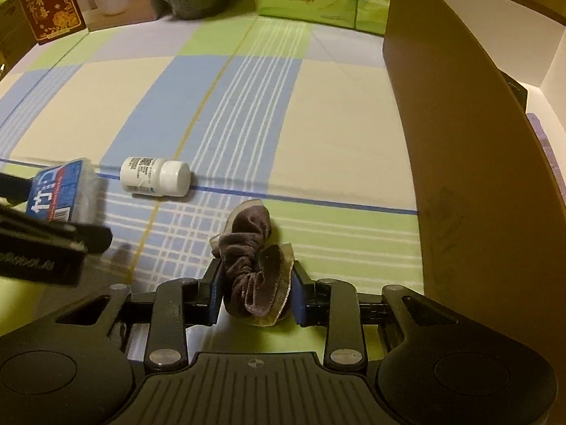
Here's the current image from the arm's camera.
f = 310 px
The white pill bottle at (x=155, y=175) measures 3 centimetres across.
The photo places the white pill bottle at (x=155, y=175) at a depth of 21 centimetres.
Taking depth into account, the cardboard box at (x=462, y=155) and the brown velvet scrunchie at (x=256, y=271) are 12 centimetres apart.
